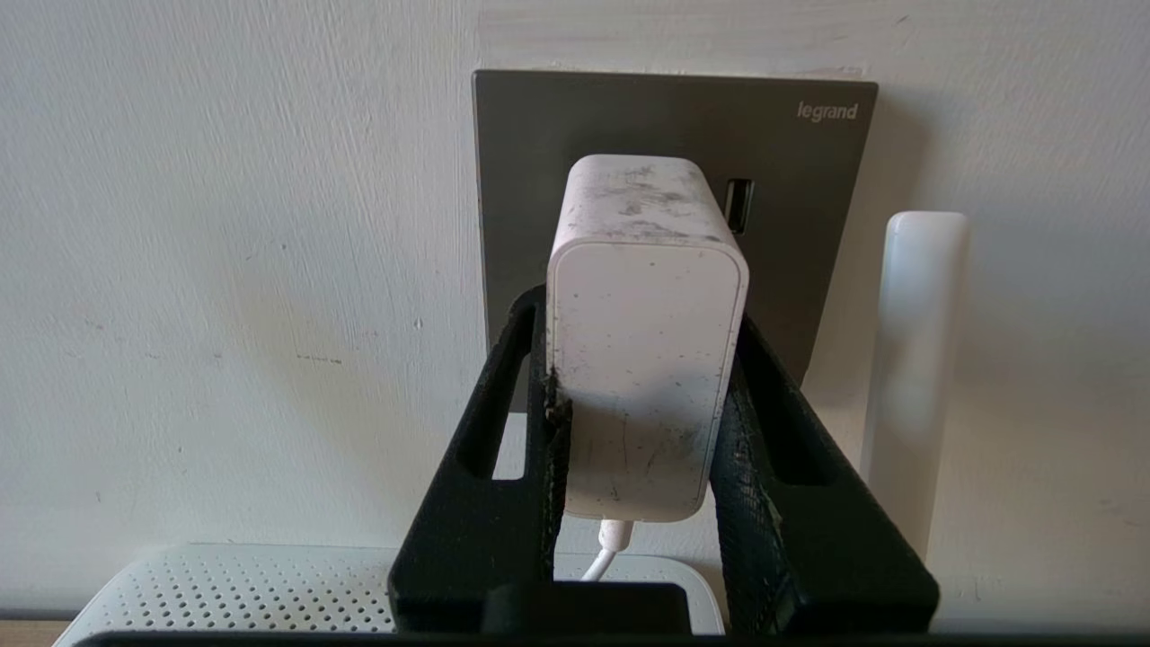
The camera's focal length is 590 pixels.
| width (the white adapter at (649, 266)) | 29mm. |
| depth of the dark grey wall socket | 134mm. |
| the white adapter at (649, 266) longest dimension | 72mm. |
